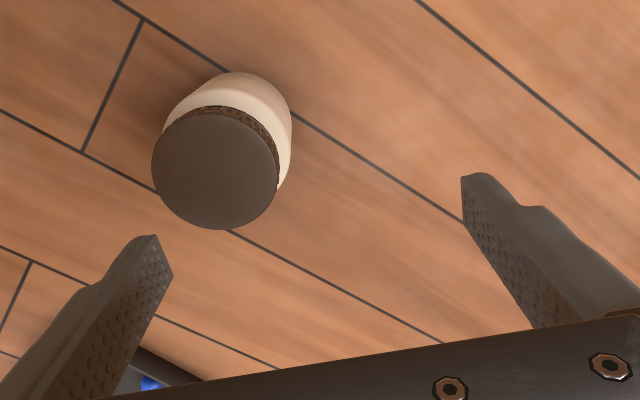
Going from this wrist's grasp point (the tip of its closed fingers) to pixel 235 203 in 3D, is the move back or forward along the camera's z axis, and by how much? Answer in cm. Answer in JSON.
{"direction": "forward", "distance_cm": 2.0}

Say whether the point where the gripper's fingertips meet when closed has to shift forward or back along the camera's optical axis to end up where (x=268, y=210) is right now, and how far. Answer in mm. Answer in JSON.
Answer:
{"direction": "forward", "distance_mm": 121}

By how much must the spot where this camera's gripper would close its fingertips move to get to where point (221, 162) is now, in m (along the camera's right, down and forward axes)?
(-0.035, -0.026, 0.012)

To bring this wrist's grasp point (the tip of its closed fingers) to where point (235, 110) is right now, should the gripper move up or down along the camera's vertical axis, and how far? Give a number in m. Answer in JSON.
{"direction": "up", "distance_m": 0.047}

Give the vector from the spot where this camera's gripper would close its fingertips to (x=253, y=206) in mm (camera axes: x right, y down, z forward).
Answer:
(-24, -8, 21)

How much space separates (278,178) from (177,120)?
0.151ft

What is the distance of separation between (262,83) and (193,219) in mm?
87

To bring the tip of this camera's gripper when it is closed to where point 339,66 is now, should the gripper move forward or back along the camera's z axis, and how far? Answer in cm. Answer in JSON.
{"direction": "forward", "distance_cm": 8.6}

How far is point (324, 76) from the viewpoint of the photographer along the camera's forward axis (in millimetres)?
240

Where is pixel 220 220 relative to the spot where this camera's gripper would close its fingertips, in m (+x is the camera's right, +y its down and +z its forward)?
(-0.038, -0.002, 0.022)

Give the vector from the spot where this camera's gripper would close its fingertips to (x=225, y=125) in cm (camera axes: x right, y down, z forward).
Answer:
(-3.2, -3.9, 0.6)

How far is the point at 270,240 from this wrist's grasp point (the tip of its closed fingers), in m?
0.135

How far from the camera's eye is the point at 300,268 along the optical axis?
29.3cm

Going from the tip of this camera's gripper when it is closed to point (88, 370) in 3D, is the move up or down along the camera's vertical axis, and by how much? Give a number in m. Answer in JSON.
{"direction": "down", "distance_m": 0.032}

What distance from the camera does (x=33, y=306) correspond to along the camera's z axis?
294mm

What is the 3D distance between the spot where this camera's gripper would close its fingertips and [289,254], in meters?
0.139

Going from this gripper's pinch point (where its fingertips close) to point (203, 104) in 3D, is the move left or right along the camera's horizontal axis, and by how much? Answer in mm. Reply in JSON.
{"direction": "left", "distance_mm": 46}

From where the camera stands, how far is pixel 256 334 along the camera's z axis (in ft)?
1.034

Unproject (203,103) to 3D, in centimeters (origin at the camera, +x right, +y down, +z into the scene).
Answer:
(-5.0, -4.1, 17.6)
